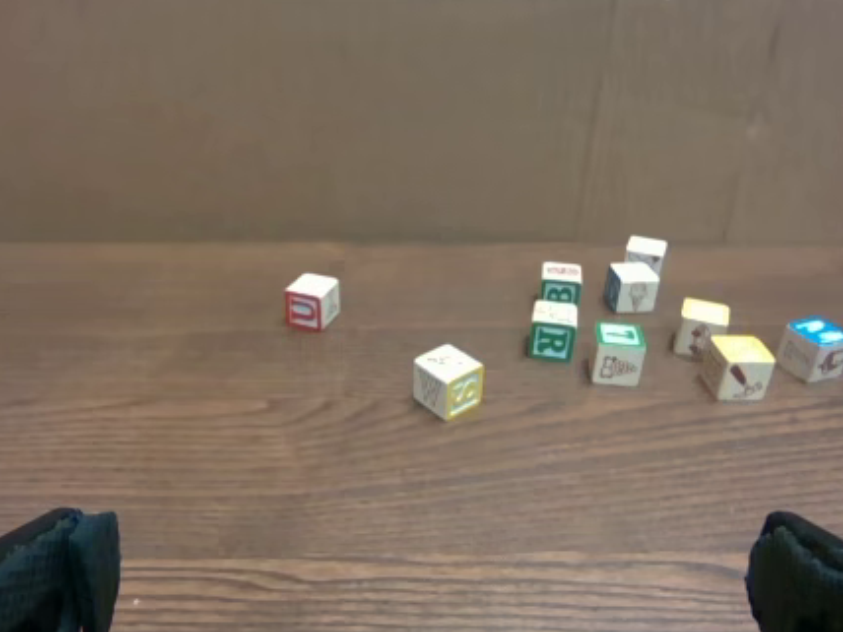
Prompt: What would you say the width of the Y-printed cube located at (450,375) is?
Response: My estimate is 48 mm.

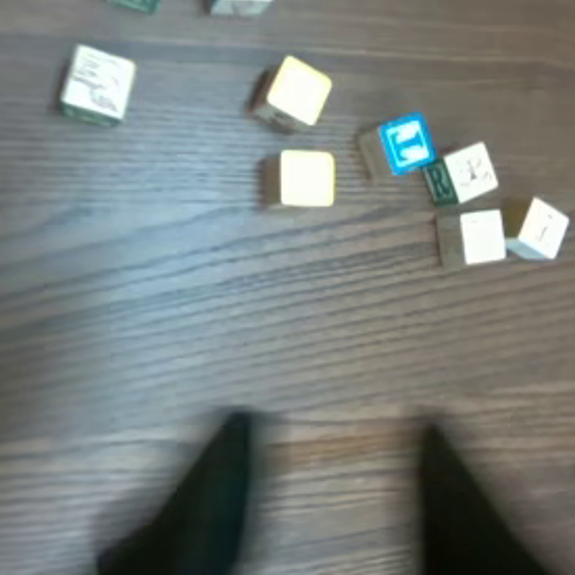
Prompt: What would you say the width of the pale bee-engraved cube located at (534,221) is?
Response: My estimate is 39 mm.

